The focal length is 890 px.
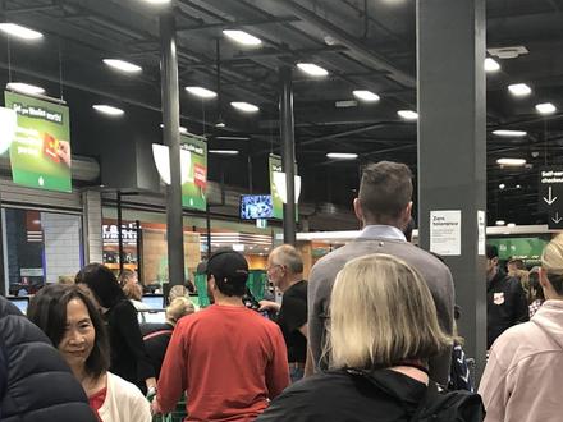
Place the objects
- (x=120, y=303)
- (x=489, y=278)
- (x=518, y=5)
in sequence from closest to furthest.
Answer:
1. (x=120, y=303)
2. (x=489, y=278)
3. (x=518, y=5)

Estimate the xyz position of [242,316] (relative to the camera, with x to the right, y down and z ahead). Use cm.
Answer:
(-18, 51, 432)

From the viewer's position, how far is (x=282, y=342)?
14.5ft

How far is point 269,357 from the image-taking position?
4355mm

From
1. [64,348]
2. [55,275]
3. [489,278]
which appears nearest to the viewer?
[64,348]

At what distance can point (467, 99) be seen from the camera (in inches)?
258

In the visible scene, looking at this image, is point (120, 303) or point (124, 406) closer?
point (124, 406)

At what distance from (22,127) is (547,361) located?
9.97 meters

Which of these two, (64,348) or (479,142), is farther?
(479,142)

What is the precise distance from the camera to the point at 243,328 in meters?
4.29

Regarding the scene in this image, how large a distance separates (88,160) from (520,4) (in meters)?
9.85

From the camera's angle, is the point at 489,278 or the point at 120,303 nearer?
the point at 120,303

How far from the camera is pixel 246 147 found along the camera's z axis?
26108 millimetres

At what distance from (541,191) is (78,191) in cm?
974

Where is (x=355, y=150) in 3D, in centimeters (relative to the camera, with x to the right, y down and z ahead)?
(235, -187, 2813)

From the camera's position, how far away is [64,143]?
1255cm

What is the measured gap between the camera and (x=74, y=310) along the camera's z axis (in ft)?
11.0

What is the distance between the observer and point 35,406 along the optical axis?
4.74 feet

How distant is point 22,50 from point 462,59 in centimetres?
1195

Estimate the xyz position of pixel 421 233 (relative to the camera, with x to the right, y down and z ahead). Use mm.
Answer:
(1041, 169, 6530)

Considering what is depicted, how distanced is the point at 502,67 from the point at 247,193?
10939 mm

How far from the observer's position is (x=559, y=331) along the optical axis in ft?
9.39

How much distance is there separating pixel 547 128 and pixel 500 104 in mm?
5006
